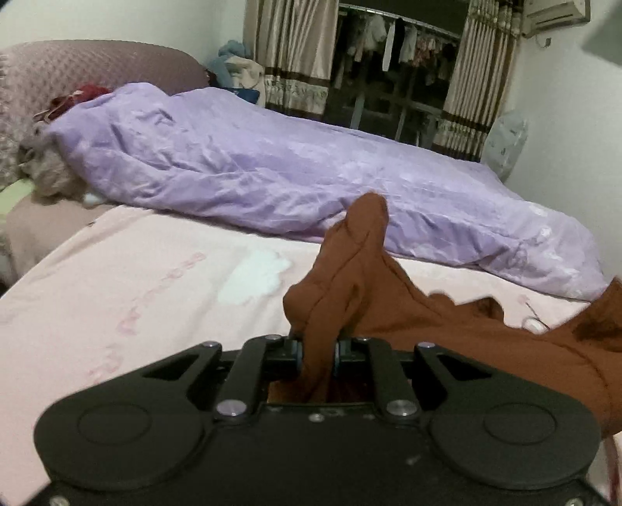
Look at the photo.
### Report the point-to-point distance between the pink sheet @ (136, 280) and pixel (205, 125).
As the crow flies, the pink sheet @ (136, 280) to pixel (205, 125) is 76 centimetres.

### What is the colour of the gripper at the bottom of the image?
Black

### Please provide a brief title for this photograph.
Gripper Handling Fabric on a Bed

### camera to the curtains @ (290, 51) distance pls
In camera coordinates, the curtains @ (290, 51) has a depth of 193 centimetres.

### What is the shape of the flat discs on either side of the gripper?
The flat discs on the gripper are circular.

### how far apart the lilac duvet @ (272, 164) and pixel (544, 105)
Taking depth into account, the lilac duvet @ (272, 164) and pixel (544, 105) are 230 centimetres apart.

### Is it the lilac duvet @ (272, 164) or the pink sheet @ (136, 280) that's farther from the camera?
Of the lilac duvet @ (272, 164) and the pink sheet @ (136, 280), the one with the larger depth is the lilac duvet.

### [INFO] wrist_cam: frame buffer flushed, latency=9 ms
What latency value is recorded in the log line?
The recorded latency is 9 ms.

